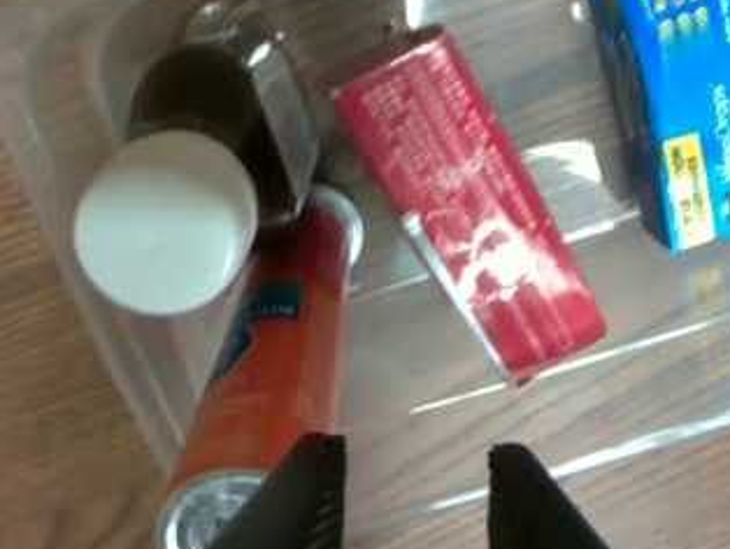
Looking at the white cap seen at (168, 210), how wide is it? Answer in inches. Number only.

1.1

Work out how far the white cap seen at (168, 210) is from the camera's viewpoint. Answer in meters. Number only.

0.128

